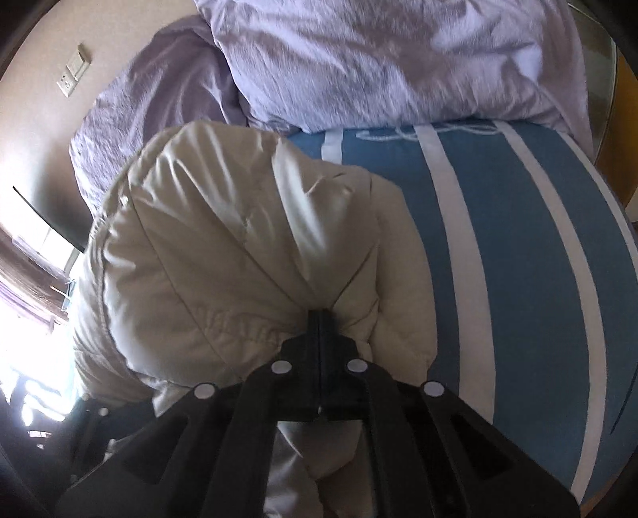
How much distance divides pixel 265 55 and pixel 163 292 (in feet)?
1.070

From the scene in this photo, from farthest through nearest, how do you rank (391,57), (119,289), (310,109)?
(310,109) → (391,57) → (119,289)

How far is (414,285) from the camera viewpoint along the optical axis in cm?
11.5

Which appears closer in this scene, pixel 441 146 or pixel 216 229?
pixel 216 229

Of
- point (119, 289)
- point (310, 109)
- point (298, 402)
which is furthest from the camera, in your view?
point (310, 109)

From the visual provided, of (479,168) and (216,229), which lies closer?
(216,229)

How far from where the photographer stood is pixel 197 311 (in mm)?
104

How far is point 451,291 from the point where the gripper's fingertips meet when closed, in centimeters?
10.4

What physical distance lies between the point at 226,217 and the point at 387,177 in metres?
0.188

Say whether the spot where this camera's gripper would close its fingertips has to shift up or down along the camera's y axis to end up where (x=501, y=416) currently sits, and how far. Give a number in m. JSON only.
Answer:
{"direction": "down", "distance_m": 0.067}

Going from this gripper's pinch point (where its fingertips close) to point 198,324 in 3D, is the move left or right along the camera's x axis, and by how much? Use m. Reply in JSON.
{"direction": "left", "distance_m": 0.057}

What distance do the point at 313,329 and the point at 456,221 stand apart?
163 millimetres

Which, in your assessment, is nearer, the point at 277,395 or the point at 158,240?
the point at 277,395

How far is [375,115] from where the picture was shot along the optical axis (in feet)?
0.898

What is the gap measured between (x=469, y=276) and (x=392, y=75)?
0.239 m

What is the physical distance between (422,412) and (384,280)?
0.230ft

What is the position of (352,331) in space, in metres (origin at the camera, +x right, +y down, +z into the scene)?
(0.016, 0.033, 0.110)

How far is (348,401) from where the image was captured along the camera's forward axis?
6.7 centimetres

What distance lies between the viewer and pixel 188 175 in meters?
0.108

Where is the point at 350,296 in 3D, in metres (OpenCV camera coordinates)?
(0.015, 0.017, 0.114)

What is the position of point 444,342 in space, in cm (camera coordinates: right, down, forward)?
(8.6, 5.6, 14.5)

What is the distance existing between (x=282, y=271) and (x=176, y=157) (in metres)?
0.087

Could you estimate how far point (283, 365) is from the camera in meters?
0.079

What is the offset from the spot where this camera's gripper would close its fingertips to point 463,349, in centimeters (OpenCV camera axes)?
(9.8, 2.4, 0.8)

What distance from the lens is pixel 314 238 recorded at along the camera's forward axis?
0.107 m

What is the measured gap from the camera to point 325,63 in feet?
0.752

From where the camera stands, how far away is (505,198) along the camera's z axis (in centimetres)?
18.1
